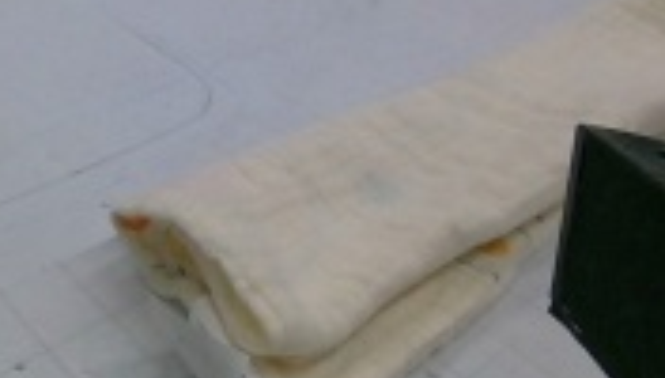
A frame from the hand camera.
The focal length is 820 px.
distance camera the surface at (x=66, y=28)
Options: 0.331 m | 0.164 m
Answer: 0.331 m
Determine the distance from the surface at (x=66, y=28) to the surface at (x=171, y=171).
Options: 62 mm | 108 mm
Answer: 108 mm
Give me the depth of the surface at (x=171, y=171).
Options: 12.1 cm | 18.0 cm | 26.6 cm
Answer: 26.6 cm
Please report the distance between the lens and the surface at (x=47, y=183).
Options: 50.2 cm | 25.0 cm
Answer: 25.0 cm
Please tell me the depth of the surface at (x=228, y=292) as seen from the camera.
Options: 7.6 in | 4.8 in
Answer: 7.6 in
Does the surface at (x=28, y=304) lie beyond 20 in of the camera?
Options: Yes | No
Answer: No
